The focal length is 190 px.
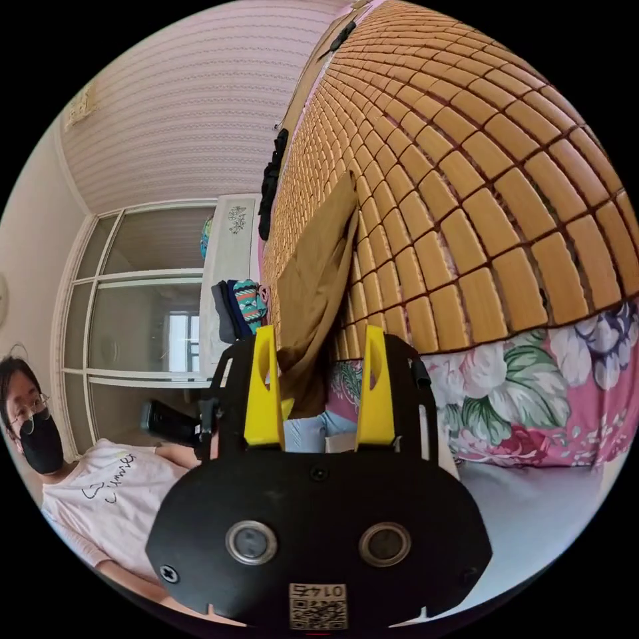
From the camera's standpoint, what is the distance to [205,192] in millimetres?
1577

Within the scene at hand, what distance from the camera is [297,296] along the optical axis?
0.386 meters

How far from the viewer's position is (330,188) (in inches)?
10.16

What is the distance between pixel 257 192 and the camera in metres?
1.766

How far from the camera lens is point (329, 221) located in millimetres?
241

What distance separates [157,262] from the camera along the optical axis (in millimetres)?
1620

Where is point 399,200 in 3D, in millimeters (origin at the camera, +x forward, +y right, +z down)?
(136, 70, -112)

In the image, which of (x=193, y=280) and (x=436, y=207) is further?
(x=193, y=280)

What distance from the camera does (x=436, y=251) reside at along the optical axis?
11.2 centimetres

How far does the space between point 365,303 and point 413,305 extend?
0.066 m

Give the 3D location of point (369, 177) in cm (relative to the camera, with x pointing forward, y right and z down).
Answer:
(16.9, 5.5, -16.8)

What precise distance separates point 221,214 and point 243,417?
2.233m

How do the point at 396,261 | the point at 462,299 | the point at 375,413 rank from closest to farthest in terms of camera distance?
the point at 375,413
the point at 462,299
the point at 396,261

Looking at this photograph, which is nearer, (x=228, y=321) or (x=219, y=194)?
(x=228, y=321)

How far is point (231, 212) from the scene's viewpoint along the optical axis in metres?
1.652

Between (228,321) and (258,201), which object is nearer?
(228,321)

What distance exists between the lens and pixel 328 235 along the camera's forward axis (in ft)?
0.803

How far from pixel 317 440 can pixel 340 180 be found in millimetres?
622

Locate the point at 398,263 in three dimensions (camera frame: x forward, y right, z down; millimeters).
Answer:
(149, 66, -53)

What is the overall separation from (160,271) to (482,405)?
2.167m

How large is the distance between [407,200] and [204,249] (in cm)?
228.4

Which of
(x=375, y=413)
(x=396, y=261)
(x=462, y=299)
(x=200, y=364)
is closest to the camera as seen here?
(x=375, y=413)

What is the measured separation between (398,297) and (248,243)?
1849 millimetres
